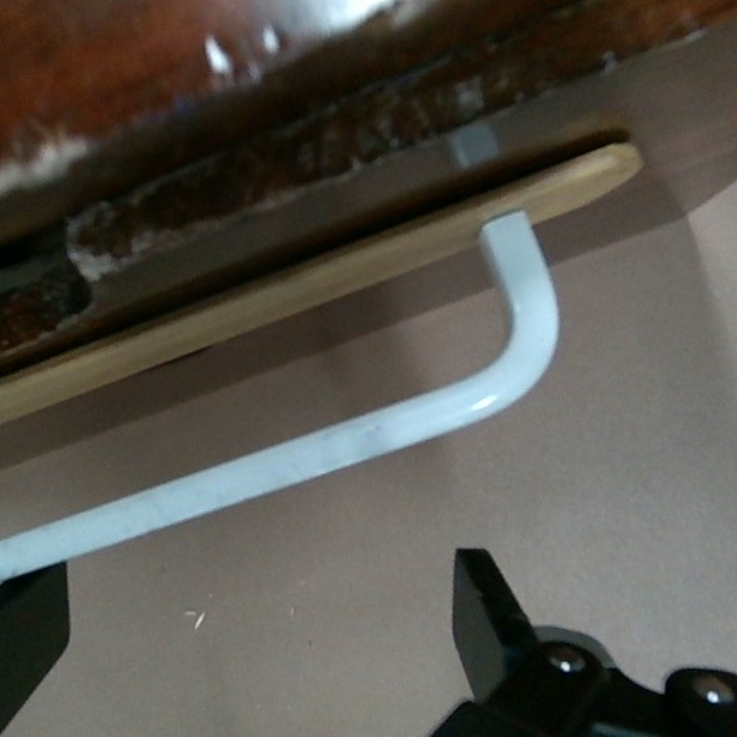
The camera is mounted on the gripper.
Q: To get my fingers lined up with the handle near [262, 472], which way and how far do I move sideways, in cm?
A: right: 0.4cm
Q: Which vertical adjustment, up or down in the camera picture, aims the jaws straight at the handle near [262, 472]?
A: up
